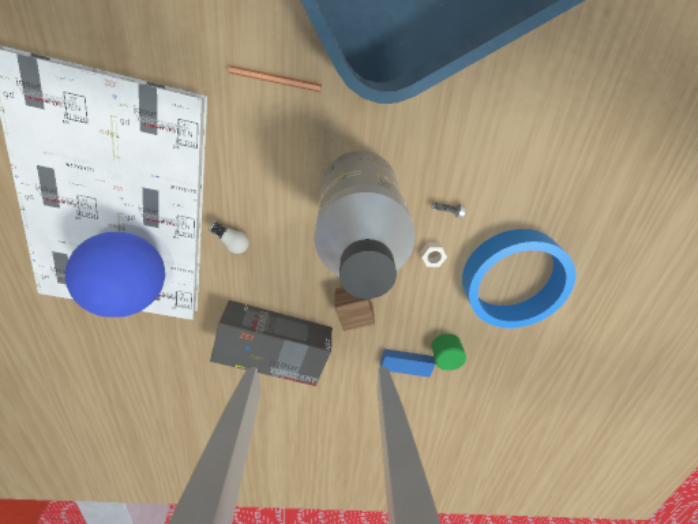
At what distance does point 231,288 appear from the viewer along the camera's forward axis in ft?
1.193

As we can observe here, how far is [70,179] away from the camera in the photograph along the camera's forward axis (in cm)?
29.4

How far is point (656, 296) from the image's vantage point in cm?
37.4

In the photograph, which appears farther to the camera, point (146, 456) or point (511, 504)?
point (511, 504)

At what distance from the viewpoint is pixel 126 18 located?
25.3 cm

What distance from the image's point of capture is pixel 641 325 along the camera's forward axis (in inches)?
15.44

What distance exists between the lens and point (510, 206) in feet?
1.062

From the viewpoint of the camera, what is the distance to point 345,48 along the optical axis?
260 mm

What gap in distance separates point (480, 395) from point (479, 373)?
0.037 metres

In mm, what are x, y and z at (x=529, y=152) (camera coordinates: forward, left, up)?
(300, -142, 86)

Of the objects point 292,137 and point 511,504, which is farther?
point 511,504

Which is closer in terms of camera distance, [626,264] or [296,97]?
[296,97]

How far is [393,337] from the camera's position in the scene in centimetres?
39.7

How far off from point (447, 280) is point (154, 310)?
0.277 m

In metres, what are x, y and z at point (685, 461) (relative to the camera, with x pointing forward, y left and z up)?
(0.516, -0.453, -0.269)

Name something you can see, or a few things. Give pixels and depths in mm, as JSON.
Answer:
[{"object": "nut", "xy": [436, 258], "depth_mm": 345}, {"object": "ball", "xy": [115, 274], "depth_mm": 269}, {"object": "box", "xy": [271, 343], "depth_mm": 352}, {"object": "bolt", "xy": [450, 209], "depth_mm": 316}, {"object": "bulb", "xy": [231, 238], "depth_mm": 318}, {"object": "bottle", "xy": [363, 224], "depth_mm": 211}]

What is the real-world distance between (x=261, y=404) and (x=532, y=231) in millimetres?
346

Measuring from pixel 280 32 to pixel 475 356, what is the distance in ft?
1.151
